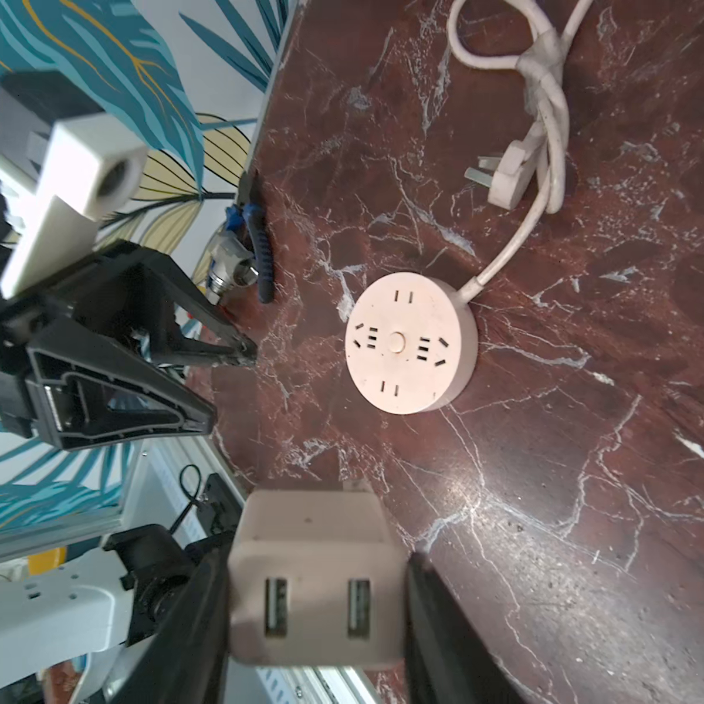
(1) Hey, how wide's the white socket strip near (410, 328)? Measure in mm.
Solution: 103 millimetres
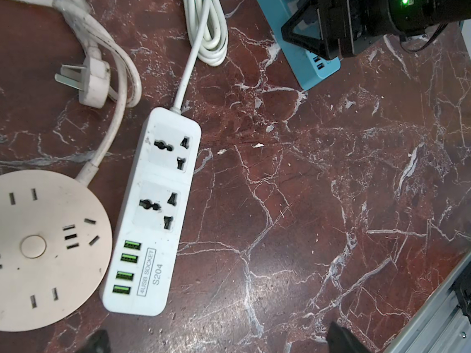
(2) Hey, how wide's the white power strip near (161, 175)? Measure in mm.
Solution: 50 millimetres
